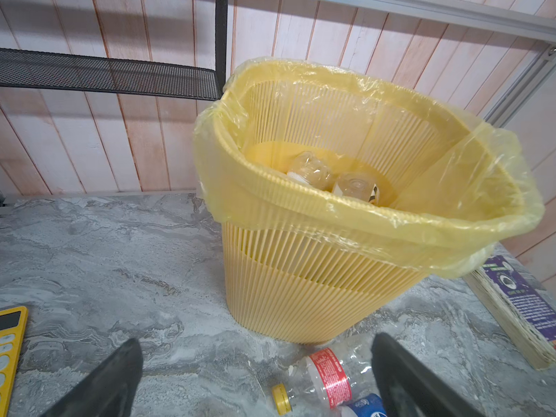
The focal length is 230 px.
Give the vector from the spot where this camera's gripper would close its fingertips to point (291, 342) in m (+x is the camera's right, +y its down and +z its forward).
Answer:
(0.029, 0.145, 0.277)

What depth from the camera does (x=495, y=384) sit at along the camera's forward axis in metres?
0.399

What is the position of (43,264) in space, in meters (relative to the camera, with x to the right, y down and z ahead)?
(-0.399, 0.089, 0.360)

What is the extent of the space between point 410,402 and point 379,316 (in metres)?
0.400

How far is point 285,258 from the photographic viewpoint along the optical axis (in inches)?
7.99

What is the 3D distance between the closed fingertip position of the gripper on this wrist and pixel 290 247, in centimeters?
10.3

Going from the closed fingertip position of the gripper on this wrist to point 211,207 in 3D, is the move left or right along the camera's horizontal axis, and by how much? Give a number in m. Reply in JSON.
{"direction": "left", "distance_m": 0.052}

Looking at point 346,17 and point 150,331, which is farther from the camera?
point 346,17

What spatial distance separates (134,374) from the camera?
8.1 cm

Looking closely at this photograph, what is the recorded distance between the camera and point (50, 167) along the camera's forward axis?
0.443 metres

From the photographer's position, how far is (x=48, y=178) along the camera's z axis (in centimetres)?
45.4

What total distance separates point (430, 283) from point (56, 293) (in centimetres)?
68.2

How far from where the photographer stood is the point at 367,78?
0.321m

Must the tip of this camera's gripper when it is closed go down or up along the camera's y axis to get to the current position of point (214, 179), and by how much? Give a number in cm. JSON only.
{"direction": "up", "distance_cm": 7.4}

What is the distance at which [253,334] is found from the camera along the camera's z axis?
363 mm

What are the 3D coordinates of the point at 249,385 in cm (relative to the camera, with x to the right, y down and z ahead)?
(-4.0, 23.1, 31.8)

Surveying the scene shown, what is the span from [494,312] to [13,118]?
945 mm

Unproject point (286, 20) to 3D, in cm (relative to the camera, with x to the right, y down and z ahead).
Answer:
(1.2, -30.4, 41.7)

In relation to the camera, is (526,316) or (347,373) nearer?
(347,373)

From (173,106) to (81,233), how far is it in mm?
288

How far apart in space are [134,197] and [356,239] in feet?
1.650

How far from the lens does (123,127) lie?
438 millimetres

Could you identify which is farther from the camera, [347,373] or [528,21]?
[528,21]

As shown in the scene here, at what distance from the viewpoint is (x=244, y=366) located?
0.332m

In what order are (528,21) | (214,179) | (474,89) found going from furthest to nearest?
(474,89) → (528,21) → (214,179)

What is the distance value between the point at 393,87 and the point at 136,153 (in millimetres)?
480

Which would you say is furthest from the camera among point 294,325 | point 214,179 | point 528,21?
point 528,21
